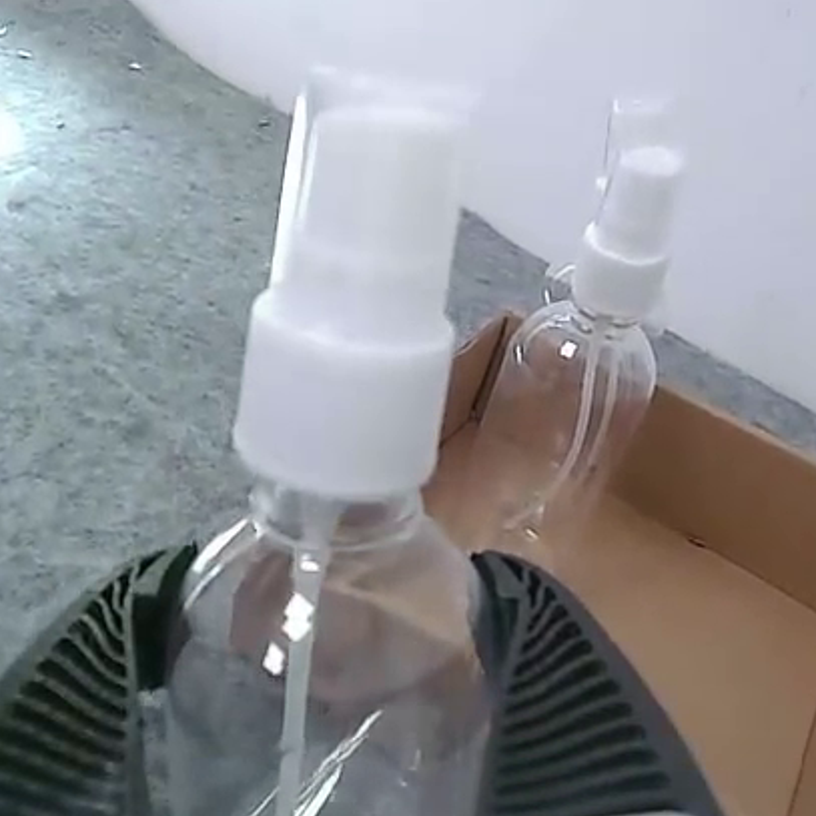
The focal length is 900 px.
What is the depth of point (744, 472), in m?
0.318
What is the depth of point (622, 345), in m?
0.244
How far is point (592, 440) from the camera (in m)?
0.258
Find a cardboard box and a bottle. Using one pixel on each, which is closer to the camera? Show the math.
Cardboard box: at (756, 580), depth ≈ 33.0 cm
Bottle: at (574, 389), depth ≈ 25.3 cm
Compare the depths: 25.3 < 33.0
Closer: bottle
